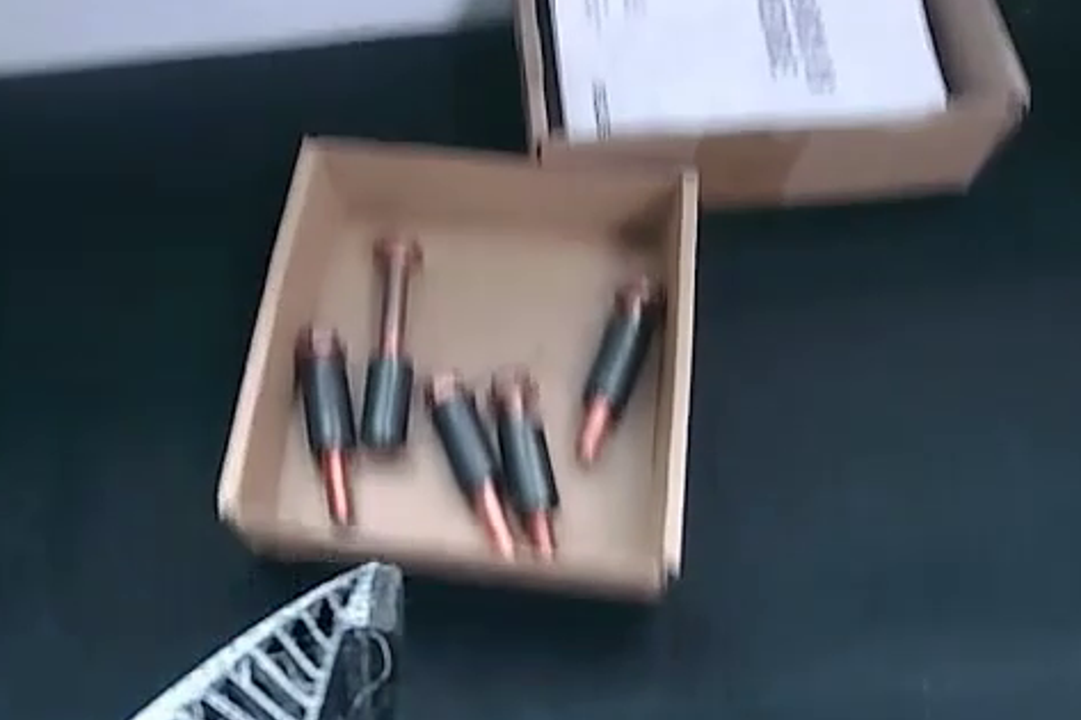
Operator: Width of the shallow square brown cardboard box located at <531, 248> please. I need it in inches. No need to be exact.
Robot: Somewhere near 6 inches.
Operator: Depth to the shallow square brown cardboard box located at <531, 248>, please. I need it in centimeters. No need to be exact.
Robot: 44 centimeters or so.
